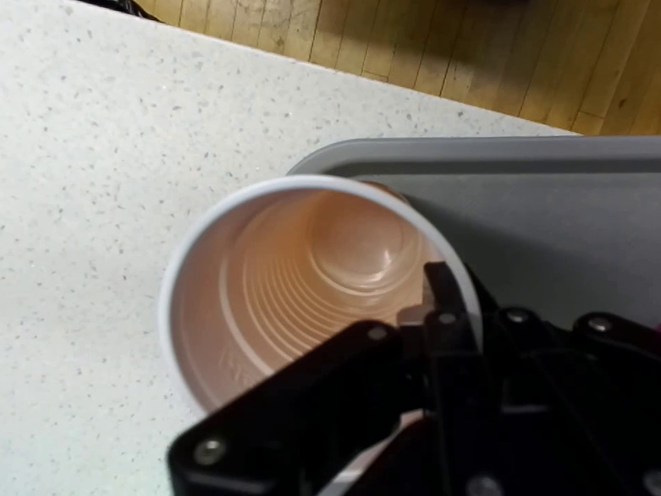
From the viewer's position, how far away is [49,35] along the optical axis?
276mm

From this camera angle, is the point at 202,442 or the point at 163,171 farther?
the point at 163,171

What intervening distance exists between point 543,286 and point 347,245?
0.379 feet

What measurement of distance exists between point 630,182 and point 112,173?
0.928ft

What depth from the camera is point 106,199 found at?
0.30 m

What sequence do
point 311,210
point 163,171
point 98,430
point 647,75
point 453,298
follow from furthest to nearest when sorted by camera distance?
point 647,75
point 98,430
point 163,171
point 311,210
point 453,298

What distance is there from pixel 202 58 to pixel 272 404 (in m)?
0.22

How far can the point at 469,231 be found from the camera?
0.894ft

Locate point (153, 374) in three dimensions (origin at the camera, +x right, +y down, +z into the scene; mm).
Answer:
(-113, 81, 331)

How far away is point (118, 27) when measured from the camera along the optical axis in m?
0.27

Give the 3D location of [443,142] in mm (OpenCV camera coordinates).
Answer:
(56, -53, 247)

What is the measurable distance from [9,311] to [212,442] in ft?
0.99

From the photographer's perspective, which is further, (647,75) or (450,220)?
(647,75)

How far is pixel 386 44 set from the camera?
1053 mm

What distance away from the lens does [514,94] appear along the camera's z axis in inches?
41.07

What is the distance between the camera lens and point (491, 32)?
1016 millimetres

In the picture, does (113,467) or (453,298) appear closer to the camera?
(453,298)

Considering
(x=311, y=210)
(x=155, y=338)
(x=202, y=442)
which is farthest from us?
(x=155, y=338)

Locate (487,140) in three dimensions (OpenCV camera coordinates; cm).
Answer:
(7.7, -5.3, 24.3)

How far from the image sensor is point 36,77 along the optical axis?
0.931 ft

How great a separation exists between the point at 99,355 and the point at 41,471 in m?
0.11

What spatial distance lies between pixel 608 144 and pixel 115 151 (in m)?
0.26

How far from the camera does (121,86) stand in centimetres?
27.8
